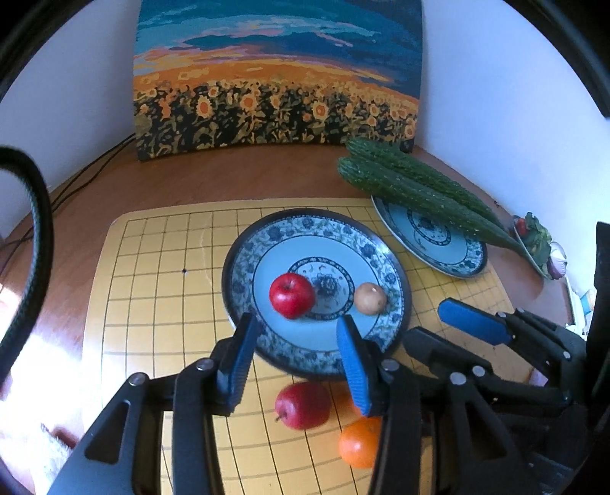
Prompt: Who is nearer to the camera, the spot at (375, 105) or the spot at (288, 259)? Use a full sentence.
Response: Of the spot at (288, 259) and the spot at (375, 105), the one nearer the lens is the spot at (288, 259).

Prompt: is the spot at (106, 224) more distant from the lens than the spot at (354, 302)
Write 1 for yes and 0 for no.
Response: 1

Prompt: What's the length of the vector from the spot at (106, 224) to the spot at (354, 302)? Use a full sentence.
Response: As the crow flies, the spot at (106, 224) to the spot at (354, 302) is 258 millimetres.

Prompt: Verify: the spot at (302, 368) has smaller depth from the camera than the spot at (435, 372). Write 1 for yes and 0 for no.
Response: 0

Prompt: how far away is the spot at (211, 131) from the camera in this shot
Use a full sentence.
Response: Measured from the camera, the spot at (211, 131) is 274 millimetres away.

